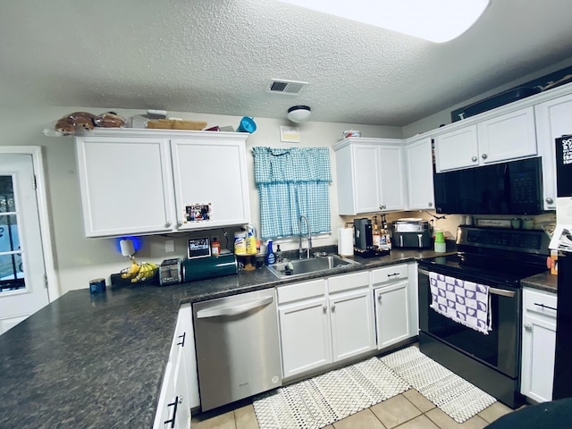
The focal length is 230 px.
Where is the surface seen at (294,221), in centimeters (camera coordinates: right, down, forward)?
(9, 7, 249)

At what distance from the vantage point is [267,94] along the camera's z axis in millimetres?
1894

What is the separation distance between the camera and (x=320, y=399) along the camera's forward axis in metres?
1.73

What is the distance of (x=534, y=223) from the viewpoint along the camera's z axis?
1854 mm

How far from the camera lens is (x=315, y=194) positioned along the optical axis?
2.58 meters

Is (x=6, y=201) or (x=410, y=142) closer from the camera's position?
(x=6, y=201)

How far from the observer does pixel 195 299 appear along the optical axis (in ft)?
5.08

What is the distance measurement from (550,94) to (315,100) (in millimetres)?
1603

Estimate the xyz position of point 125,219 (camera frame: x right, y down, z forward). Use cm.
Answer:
(-121, 4, 174)

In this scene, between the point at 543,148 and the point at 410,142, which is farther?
the point at 410,142

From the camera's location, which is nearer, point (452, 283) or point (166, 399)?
point (166, 399)

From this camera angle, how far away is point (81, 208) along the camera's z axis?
1.66 meters

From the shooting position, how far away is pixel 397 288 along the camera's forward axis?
2184 millimetres

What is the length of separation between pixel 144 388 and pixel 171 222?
4.22 ft

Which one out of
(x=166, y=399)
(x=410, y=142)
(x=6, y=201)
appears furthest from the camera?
(x=410, y=142)

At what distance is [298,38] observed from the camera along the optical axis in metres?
1.29

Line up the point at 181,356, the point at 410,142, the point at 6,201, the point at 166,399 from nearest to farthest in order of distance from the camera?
the point at 166,399 → the point at 181,356 → the point at 6,201 → the point at 410,142

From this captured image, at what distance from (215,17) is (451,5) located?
1.04m

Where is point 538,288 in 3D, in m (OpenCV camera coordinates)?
(1.55, 0.45, 1.41)

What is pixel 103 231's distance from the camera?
1684mm

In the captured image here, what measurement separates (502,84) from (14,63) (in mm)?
3538

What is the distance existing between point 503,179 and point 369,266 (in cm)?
123

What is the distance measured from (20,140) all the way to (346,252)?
292cm
